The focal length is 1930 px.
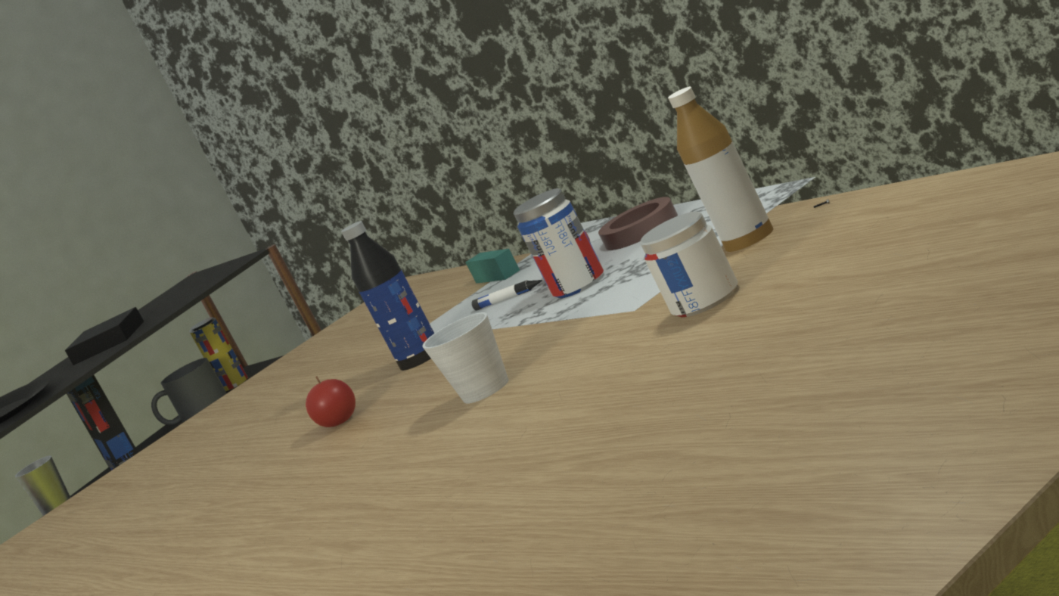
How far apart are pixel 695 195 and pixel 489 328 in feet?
10.347

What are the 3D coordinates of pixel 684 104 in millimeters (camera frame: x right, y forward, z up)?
(184, 2298, 230)

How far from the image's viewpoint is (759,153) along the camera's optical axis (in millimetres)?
5163

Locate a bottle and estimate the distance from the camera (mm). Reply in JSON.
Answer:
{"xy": [388, 298], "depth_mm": 2526}

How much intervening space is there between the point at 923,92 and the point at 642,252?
2.459 metres

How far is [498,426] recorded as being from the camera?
6.944 feet

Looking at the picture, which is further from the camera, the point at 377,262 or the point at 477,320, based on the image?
the point at 377,262

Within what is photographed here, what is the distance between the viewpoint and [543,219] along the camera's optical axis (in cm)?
247.4

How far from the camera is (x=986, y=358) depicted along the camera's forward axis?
5.341 feet

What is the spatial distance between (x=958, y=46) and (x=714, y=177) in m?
2.578

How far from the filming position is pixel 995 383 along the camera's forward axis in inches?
61.78

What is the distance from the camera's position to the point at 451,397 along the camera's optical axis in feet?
7.621

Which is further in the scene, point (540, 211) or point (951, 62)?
point (951, 62)

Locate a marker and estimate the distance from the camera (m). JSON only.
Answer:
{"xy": [504, 294], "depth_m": 2.651}

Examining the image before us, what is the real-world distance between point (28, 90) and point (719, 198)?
159.08 inches

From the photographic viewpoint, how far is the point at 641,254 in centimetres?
253.7

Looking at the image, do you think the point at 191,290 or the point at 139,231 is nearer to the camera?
the point at 191,290

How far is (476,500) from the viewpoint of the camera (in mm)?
1917

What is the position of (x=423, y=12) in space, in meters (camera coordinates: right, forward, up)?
(-0.307, 5.574, 0.824)
